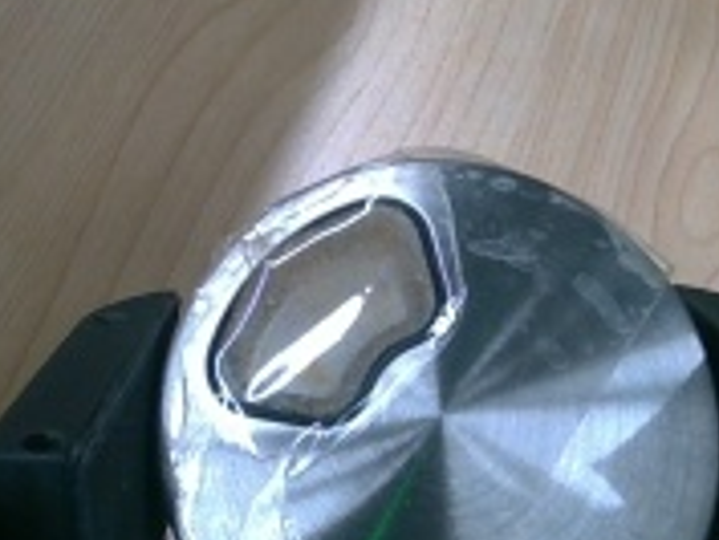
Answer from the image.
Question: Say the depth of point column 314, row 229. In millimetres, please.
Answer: That's 92 millimetres.

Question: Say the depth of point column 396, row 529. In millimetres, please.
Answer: That's 82 millimetres.

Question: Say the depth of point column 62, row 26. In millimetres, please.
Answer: That's 371 millimetres.

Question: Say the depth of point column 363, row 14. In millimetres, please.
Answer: That's 381 millimetres.

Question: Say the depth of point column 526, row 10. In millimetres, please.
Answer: That's 386 millimetres.

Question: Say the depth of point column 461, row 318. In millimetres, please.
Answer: That's 87 millimetres.

